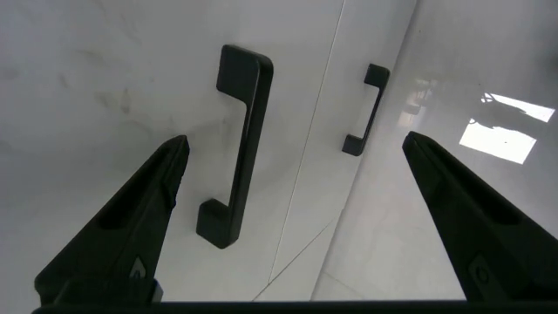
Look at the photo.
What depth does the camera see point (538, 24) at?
About 362 millimeters.
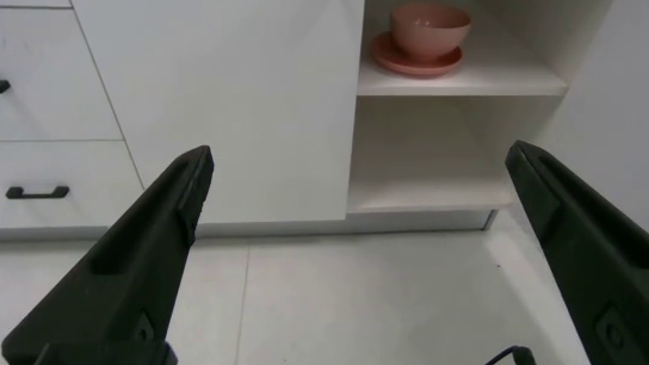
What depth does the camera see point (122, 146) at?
About 664 millimeters.
